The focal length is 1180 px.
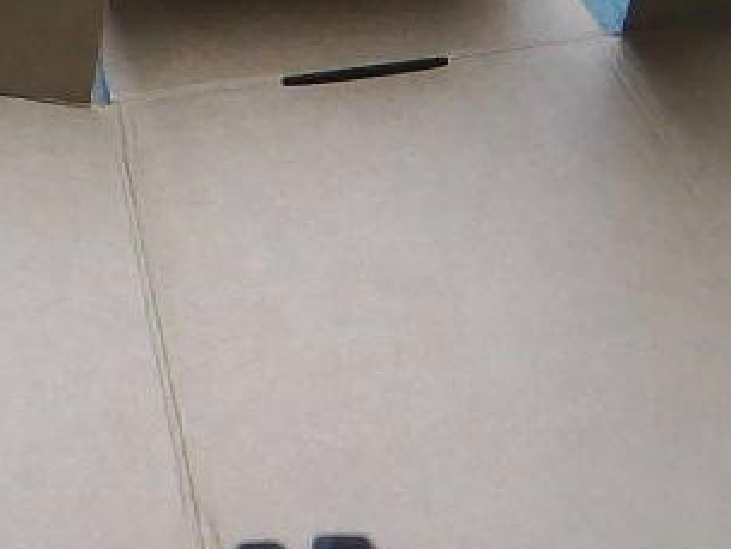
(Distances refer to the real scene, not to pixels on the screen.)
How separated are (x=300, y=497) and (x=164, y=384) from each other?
53 mm

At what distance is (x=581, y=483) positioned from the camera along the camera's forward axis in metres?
0.308

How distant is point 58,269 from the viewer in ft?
1.162

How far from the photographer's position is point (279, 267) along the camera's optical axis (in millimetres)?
358

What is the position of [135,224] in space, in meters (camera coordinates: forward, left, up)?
(0.370, 0.072, 0.016)

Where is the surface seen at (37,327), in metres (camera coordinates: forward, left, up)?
(0.338, 0.095, -0.015)

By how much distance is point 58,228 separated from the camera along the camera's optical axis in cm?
36.7

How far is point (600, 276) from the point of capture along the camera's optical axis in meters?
0.361

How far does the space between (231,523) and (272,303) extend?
0.251 ft

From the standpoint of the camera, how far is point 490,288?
35.5cm

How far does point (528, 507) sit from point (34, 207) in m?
0.182

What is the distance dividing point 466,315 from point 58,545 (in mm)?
133

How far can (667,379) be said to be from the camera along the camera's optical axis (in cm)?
33.3

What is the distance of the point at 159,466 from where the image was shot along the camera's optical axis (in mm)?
306

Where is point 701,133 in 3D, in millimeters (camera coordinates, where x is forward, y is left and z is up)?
(409, -112, 47)

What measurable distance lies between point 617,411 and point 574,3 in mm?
196

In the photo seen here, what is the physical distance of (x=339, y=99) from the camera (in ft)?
1.370

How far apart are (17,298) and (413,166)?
13.5 cm
